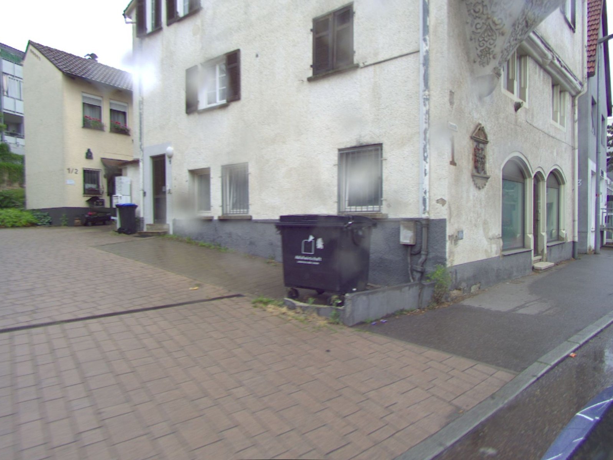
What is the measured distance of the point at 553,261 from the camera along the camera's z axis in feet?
35.5

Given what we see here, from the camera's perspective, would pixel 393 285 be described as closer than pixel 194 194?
Yes

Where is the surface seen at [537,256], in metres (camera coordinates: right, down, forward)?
(6.10, 0.66, 10.48)

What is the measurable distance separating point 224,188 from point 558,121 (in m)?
10.1

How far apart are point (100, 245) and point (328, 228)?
6732 millimetres

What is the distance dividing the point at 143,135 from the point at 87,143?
6.18m

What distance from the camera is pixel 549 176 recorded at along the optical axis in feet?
38.6

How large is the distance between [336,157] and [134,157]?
8357 millimetres

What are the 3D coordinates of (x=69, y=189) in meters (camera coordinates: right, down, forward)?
(-9.99, -1.62, 15.43)

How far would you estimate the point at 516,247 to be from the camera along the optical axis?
9642 millimetres

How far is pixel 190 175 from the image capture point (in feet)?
34.7

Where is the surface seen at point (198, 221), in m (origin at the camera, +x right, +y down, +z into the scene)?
(-2.99, -0.23, 10.30)

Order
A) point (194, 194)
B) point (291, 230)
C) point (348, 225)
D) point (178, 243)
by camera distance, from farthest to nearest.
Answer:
point (194, 194), point (178, 243), point (291, 230), point (348, 225)

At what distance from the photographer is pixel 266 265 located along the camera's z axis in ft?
26.4

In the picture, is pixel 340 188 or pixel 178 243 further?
pixel 178 243

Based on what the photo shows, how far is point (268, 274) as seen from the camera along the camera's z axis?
733cm

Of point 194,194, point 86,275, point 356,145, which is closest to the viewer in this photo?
point 86,275

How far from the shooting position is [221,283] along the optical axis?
21.6 feet

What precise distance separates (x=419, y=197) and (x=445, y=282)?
149 centimetres

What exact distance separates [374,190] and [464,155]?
1706 mm

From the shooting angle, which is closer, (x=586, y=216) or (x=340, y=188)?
(x=340, y=188)

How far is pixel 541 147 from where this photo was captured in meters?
10.4

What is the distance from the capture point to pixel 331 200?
25.8 feet
